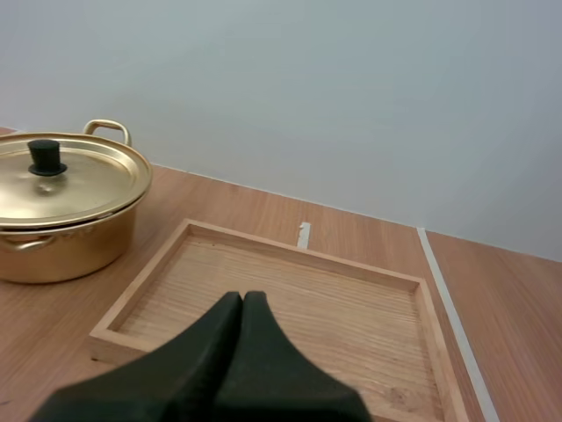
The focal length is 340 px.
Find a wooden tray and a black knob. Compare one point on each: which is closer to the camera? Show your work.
Wooden tray: at (362, 320), depth: about 30.6 cm
Black knob: at (46, 149), depth: about 27.7 cm
Depths: 27.7 < 30.6
Answer: black knob
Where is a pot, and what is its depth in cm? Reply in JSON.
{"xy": [73, 189], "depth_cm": 28.0}
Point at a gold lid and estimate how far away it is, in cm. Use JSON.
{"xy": [106, 175], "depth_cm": 31.5}
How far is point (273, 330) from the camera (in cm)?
8.9
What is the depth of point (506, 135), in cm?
41.2
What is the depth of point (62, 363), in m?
0.23
